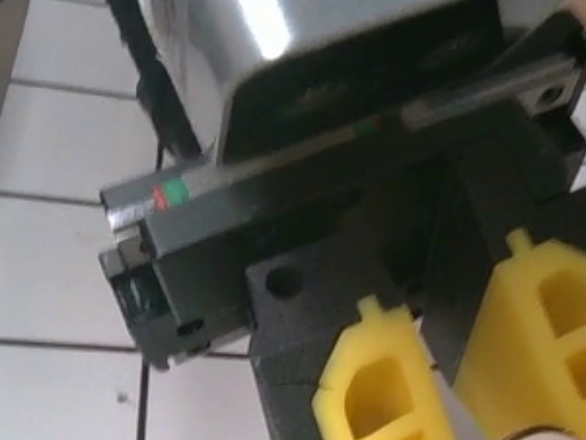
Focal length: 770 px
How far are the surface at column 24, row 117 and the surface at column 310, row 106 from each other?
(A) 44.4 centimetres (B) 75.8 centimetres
(A)
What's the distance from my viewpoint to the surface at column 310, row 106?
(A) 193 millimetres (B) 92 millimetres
(B)
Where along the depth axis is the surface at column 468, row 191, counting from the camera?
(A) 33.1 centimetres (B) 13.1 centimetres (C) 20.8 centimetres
(B)
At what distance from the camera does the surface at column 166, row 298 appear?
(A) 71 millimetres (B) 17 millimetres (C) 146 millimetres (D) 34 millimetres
(C)
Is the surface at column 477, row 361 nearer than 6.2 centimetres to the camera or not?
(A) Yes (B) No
(B)
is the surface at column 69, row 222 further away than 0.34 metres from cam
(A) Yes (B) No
(A)
